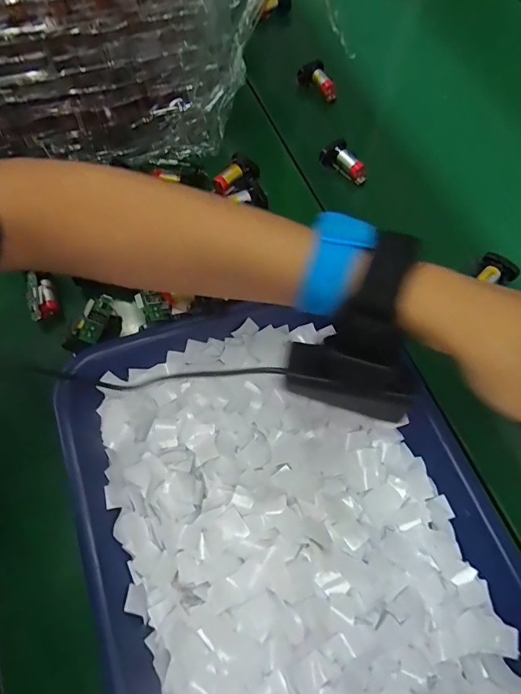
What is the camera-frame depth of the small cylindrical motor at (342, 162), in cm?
44.5
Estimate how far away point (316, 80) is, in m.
0.481
